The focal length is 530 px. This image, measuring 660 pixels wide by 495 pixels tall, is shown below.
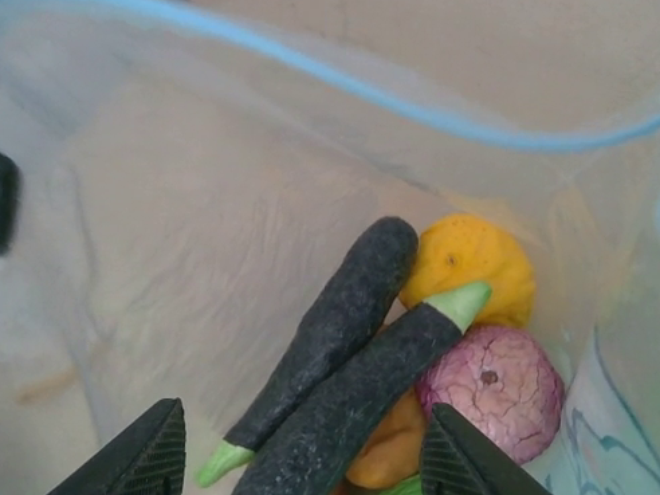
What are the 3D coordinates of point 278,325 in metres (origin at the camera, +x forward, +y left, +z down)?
(0.364, 0.036, 0.054)

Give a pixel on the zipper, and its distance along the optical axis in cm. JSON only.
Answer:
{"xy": [281, 48], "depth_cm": 47.6}

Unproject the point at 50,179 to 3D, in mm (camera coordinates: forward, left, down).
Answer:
(495, 271, -66)

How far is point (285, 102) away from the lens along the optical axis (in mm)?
447

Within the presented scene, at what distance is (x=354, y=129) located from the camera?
413 mm

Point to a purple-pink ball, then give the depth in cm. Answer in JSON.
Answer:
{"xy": [494, 388], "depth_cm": 23.8}

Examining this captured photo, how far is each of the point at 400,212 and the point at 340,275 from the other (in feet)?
0.378

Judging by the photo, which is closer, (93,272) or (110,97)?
(93,272)

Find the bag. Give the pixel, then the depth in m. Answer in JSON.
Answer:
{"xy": [142, 240], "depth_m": 0.434}

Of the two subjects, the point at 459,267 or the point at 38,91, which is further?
the point at 38,91

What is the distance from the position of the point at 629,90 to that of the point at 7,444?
515mm

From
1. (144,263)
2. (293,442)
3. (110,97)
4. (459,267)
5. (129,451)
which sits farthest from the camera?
(110,97)

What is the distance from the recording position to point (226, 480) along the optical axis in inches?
13.00

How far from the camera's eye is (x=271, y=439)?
24.8cm

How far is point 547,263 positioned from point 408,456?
0.481ft

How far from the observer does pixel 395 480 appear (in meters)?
0.263

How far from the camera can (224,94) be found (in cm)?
47.5

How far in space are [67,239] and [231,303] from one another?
0.182 m

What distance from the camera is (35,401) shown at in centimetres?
39.9

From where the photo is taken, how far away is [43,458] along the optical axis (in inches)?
14.85
